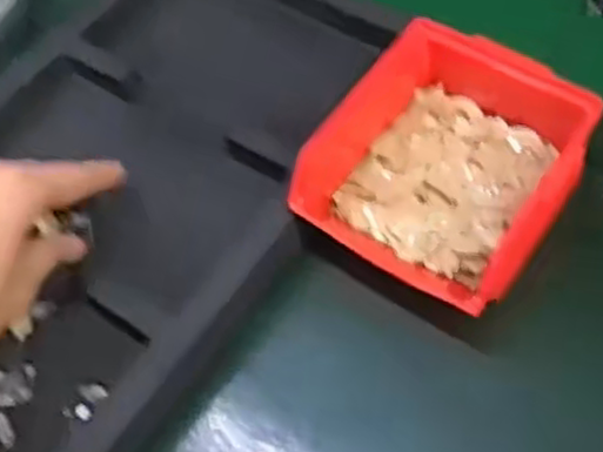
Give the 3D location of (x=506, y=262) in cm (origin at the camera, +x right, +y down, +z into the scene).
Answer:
(10.0, 1.8, 39.5)

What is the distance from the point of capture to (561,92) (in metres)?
0.427

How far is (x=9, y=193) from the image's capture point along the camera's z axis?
406 millimetres

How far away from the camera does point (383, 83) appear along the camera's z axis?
46.4 cm

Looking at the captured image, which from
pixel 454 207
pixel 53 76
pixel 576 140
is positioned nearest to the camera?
pixel 576 140

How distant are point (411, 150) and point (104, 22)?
0.745ft

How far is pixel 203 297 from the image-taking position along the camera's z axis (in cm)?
43.6

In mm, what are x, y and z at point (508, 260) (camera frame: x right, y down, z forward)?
(100, 17, 392)

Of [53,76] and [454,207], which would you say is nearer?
[454,207]

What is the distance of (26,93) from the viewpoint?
0.540m

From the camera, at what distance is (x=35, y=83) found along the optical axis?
0.541m

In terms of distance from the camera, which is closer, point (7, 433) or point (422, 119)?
point (7, 433)

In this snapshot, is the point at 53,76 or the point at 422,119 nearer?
the point at 422,119

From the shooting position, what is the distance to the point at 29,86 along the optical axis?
540 millimetres

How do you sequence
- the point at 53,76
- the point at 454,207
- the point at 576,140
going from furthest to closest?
the point at 53,76 > the point at 454,207 > the point at 576,140

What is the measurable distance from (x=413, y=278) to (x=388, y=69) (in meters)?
0.119

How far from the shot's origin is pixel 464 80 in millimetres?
473

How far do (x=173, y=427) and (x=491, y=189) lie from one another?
0.212 metres

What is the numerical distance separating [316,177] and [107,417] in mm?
156

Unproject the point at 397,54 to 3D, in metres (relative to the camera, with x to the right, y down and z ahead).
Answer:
(0.055, -0.097, 0.462)

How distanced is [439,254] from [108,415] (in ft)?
0.595

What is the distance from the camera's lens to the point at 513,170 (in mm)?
463

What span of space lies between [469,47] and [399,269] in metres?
0.134
